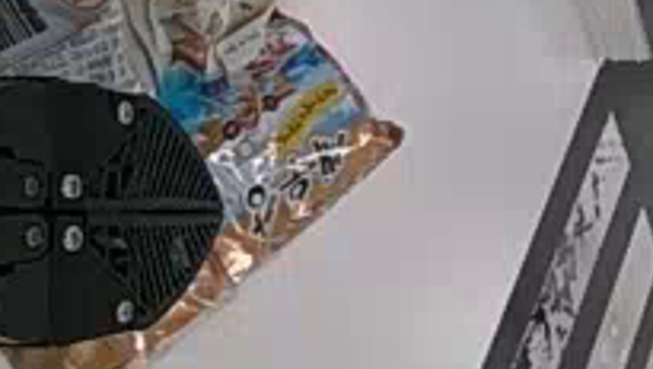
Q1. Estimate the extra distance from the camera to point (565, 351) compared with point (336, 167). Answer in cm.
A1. 231 centimetres

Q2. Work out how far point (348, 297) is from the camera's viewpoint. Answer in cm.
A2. 38 centimetres

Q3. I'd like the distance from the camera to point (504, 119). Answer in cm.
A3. 48 centimetres

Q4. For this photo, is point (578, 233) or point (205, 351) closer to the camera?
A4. point (205, 351)

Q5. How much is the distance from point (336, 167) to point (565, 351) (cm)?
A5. 259 centimetres

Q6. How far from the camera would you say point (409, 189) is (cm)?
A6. 40 centimetres

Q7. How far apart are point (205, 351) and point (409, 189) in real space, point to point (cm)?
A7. 16 centimetres

